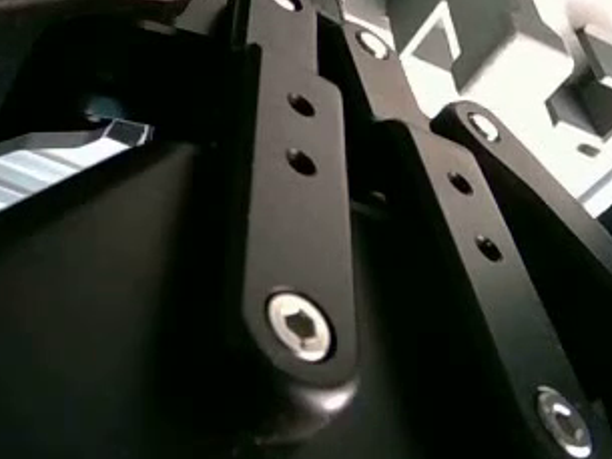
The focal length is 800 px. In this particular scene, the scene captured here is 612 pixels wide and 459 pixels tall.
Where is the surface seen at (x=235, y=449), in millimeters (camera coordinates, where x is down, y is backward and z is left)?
(18, -69, 6)

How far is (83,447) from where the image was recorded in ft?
0.20

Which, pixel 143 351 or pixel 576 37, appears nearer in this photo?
pixel 143 351

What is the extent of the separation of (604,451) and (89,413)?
0.05 meters

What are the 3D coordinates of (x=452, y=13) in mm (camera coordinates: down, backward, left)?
(-82, -301, -55)

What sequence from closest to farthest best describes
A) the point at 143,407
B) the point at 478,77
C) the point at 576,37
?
the point at 143,407, the point at 478,77, the point at 576,37

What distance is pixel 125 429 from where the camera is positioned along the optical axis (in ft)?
0.21

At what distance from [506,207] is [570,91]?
1.116 ft

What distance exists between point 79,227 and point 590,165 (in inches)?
18.21

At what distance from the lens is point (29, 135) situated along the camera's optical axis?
0.354 ft

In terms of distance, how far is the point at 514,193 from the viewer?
0.406ft

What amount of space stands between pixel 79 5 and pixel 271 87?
0.03m

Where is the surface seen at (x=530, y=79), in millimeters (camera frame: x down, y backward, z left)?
(-49, -263, -72)

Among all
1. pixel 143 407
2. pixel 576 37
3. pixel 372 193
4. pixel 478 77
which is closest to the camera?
pixel 143 407

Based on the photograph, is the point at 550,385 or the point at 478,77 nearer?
the point at 550,385

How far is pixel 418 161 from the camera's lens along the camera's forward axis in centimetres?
10.7

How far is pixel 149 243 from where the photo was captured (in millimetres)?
80

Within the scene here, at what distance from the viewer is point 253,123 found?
0.09 meters

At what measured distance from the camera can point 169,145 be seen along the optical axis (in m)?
0.10

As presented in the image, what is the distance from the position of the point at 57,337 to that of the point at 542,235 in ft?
0.26

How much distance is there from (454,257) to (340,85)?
0.04 m

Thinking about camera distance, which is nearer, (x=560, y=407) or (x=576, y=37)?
(x=560, y=407)

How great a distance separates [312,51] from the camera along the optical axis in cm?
12.1
